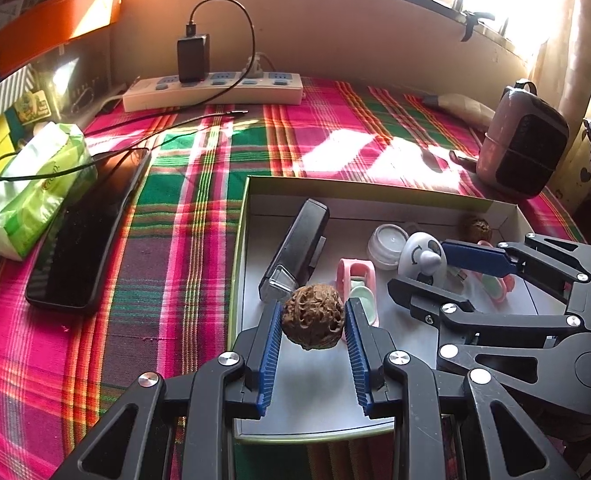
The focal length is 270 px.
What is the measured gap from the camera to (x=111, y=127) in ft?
0.882

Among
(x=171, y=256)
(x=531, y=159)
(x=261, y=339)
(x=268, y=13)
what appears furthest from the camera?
(x=268, y=13)

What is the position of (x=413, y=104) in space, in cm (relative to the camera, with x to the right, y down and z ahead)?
(21.3, -25.0, 41.6)

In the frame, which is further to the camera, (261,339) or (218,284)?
(218,284)

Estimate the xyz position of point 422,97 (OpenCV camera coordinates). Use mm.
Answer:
(250, -286, 442)

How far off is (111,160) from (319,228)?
0.213m

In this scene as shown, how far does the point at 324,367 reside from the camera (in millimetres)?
130

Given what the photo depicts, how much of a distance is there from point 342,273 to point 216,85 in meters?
0.299

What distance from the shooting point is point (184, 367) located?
4.83 inches

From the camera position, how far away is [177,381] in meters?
0.073

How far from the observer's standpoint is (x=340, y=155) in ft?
0.833

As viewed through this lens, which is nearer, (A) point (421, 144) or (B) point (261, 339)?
(B) point (261, 339)

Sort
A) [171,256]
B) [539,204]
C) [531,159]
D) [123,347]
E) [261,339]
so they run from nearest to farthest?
1. [261,339]
2. [123,347]
3. [171,256]
4. [531,159]
5. [539,204]

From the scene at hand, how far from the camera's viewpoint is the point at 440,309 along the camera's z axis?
0.359ft

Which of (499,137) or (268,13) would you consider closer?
(499,137)

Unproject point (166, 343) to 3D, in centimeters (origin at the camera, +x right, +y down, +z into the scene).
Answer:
(-7.1, 5.7, 12.9)

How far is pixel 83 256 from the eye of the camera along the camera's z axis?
144 millimetres

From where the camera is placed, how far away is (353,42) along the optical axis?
0.390 meters

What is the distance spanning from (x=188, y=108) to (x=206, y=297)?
271 mm

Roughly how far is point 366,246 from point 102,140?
314mm

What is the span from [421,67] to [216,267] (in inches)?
21.09

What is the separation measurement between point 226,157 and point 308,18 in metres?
0.342

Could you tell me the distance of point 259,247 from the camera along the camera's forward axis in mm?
173
